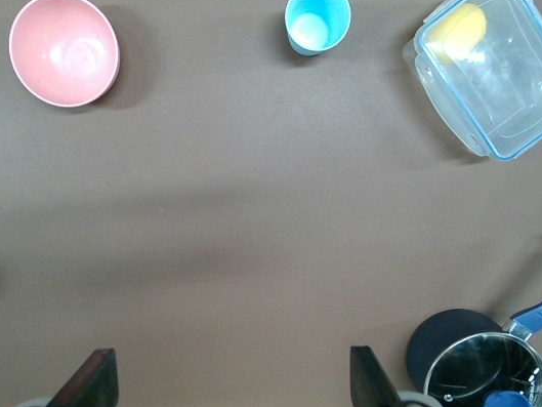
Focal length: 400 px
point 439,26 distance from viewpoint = 19 in
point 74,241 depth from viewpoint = 23 in
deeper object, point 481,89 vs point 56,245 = Point 56,245
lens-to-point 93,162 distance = 22 in
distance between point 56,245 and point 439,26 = 23 in
